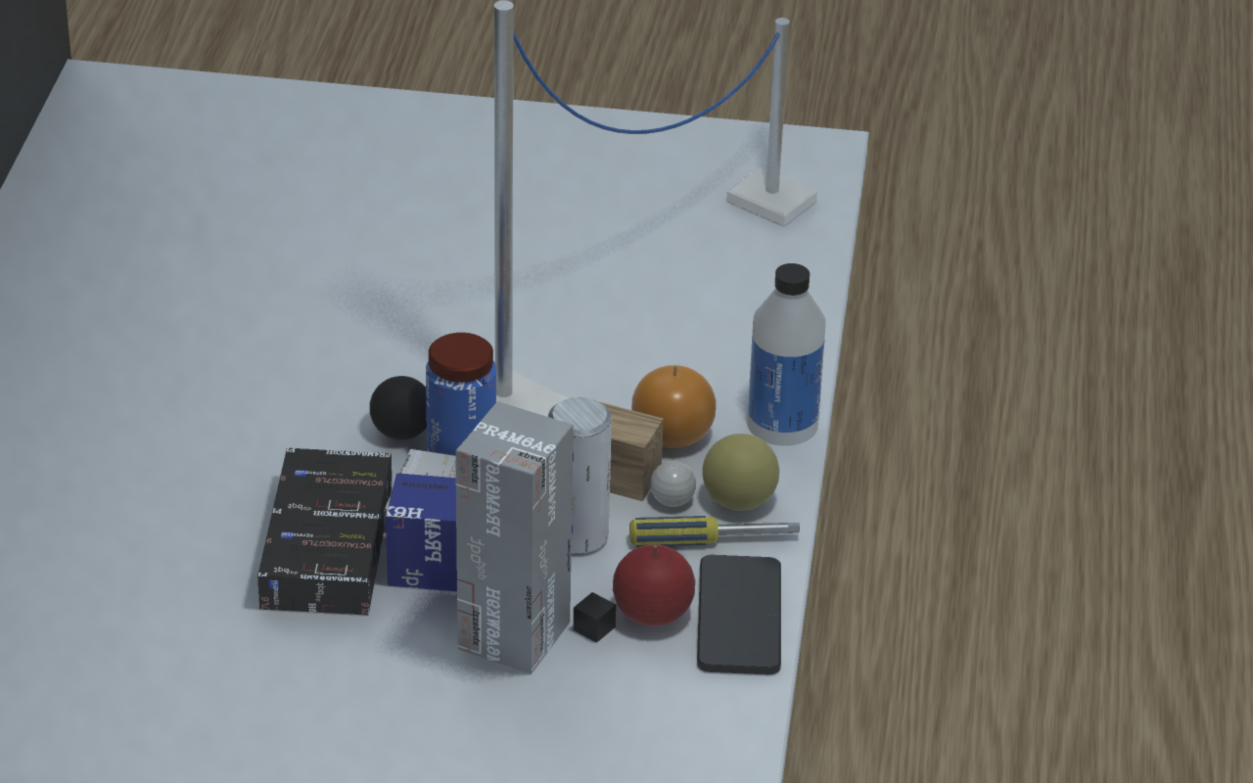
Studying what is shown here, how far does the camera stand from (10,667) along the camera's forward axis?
8.625 ft

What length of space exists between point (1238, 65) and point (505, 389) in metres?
2.49

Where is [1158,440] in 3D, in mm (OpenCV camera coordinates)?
(709, 66, 4321)

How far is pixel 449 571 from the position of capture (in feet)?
8.87

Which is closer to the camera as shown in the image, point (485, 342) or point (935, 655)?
point (485, 342)

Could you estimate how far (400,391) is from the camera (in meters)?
2.84

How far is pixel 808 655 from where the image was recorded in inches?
156.12

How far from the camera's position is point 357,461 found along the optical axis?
9.160ft

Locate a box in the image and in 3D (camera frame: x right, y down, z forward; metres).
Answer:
(514, 535), at (-0.088, 0.114, 2.556)

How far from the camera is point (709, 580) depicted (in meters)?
2.72

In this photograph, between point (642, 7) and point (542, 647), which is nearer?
point (542, 647)

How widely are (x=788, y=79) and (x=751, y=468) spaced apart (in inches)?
91.62

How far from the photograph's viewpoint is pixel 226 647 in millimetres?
2655

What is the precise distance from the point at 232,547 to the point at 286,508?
0.06m

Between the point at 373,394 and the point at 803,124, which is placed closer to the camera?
the point at 373,394

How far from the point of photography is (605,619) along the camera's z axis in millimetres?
2665

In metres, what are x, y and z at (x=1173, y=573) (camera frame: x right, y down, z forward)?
(0.692, 0.230, 4.105)

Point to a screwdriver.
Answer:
(696, 529)

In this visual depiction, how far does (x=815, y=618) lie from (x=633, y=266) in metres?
1.03
